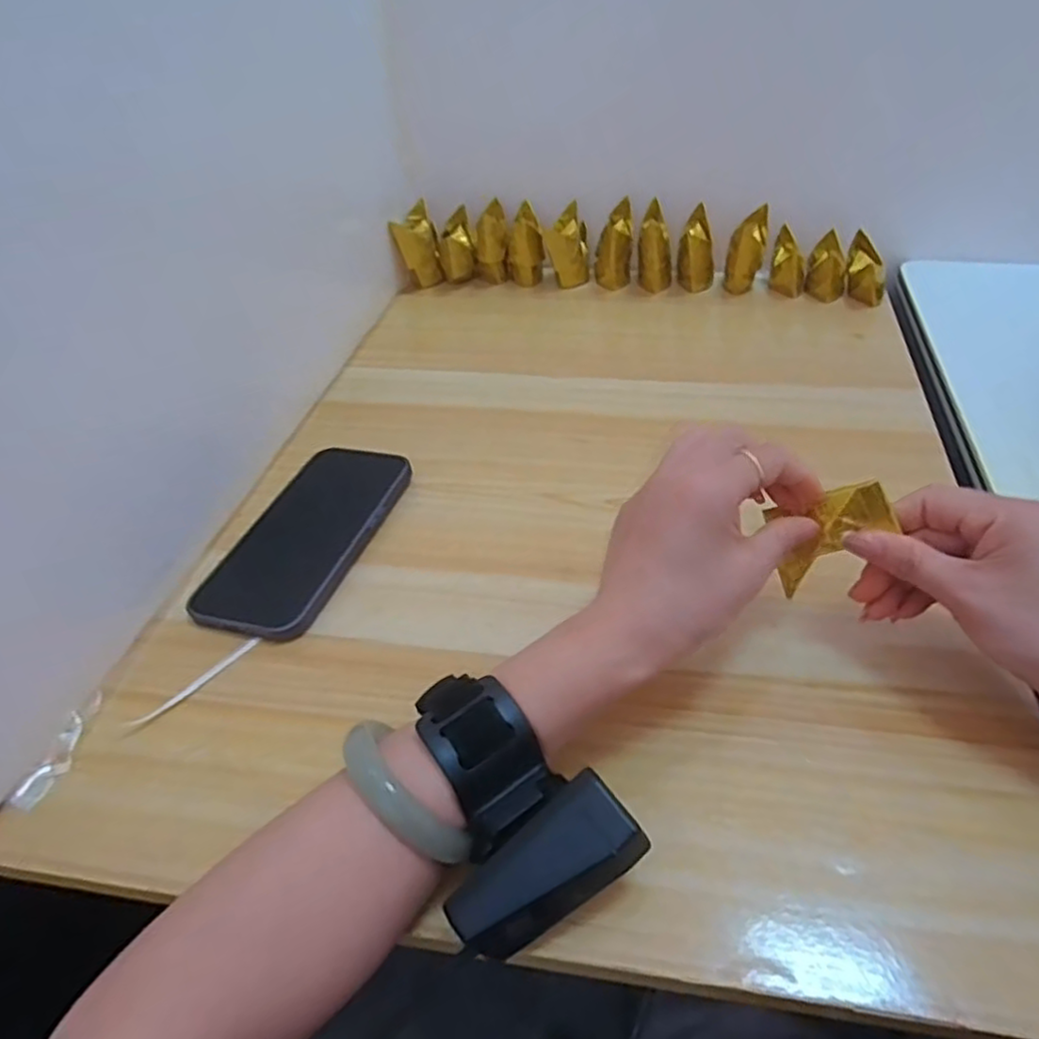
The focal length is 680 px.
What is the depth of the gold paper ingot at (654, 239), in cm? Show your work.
Edge pixels: (655, 198), (655, 293)
Physical size parallel to the image plane ≈ 8.8 cm
Apparent size = 293 − 198 = 95 px
Depth = focal length × physical size / apparent size = 680 × 8.8 / 95 = 63.0 cm
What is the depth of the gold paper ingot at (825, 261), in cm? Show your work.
Edge pixels: (833, 229), (827, 303)
Physical size parallel to the image plane ≈ 6.7 cm
Apparent size = √((833 − 827)² + (303 − 229)²) = 74 px
Depth = focal length × physical size / apparent size = 680 × 6.7 / 74 = 61.6 cm
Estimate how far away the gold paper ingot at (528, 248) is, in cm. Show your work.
Edge pixels: (525, 199), (521, 286)
Physical size parallel to the image plane ≈ 8.4 cm
Apparent size = √((525 − 521)² + (286 − 199)²) = 87 px
Depth = focal length × physical size / apparent size = 680 × 8.4 / 87 = 65.7 cm
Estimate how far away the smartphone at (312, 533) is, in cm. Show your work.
Edge pixels: (386, 454), (232, 633)
Physical size parallel to the image plane ≈ 14.4 cm
Apparent size = √((386 − 232)² + (633 − 454)²) = 236 px
Depth = focal length × physical size / apparent size = 680 × 14.4 / 236 = 41.5 cm
